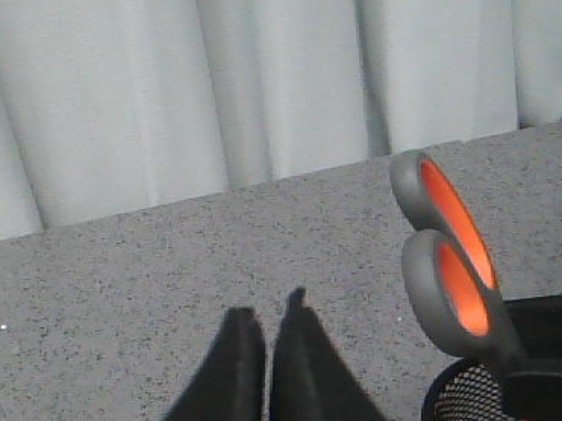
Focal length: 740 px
- camera depth of the spot at x=88, y=12 (centimetres): 54
- the spot at x=14, y=323 depth value (centimetres): 52
- greater camera distance (the spot at x=197, y=355, the spot at x=432, y=15): spot at x=432, y=15
- line length the spot at x=14, y=323 to the spot at x=221, y=368 (centimetres): 47
- the spot at x=258, y=11 or the spot at x=221, y=368 farther away: spot at x=258, y=11
